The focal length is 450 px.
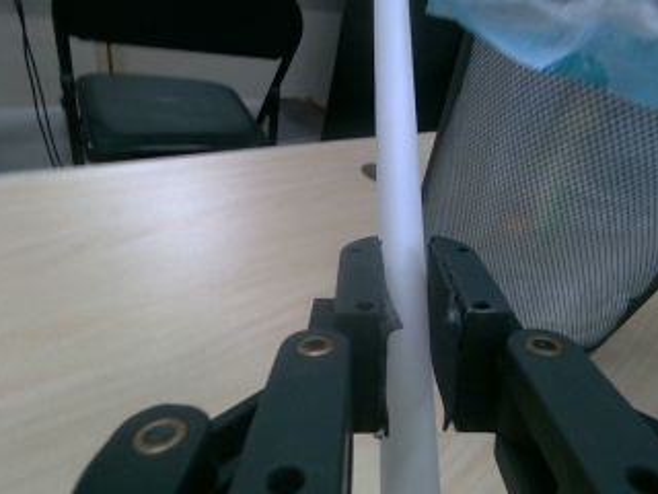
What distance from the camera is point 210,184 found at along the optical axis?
1.421 feet

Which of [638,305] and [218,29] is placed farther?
[218,29]

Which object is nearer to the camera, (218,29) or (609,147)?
(609,147)

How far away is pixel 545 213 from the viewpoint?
0.258 metres

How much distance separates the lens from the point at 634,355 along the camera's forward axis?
36.5 centimetres

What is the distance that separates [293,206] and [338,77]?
1.239 meters

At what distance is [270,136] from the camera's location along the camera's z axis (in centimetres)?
112.2

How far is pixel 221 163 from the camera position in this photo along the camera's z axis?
0.468 m

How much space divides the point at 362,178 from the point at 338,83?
1151 mm

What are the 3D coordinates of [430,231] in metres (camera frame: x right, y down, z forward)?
(0.076, -0.012, 0.328)

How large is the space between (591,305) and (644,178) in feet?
0.320

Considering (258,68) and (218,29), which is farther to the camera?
(258,68)

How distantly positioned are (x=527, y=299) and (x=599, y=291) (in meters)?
0.045

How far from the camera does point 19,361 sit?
253mm

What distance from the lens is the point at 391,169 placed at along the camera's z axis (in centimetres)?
11.9

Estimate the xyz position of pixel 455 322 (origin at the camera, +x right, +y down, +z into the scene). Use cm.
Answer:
(2.2, 1.3, 7.8)

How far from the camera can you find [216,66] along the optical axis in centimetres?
155.0
